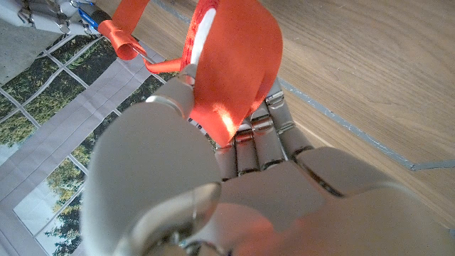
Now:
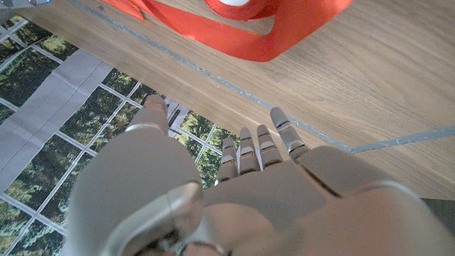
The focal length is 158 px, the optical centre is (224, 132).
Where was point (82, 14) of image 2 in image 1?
[153, 9]
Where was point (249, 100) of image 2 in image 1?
[298, 99]
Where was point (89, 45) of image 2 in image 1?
[149, 38]
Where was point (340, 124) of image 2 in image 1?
[406, 133]
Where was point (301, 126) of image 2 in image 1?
[353, 131]
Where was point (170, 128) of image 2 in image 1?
hidden
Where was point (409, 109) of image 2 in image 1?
out of view
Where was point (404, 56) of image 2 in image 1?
out of view
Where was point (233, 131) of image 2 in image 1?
hidden
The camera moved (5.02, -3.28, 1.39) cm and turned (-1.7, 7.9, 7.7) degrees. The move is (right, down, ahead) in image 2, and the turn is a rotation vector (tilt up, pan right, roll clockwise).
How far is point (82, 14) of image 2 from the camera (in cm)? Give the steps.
Match in image 1: (153, 9)
Lens distortion: small, but non-square pixels can throw off triangulation
Depth by eye ≈ 39.9 cm
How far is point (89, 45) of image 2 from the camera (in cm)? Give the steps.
Match in image 1: (149, 38)
Lens distortion: small, but non-square pixels can throw off triangulation
Depth by eye ≈ 55.0 cm
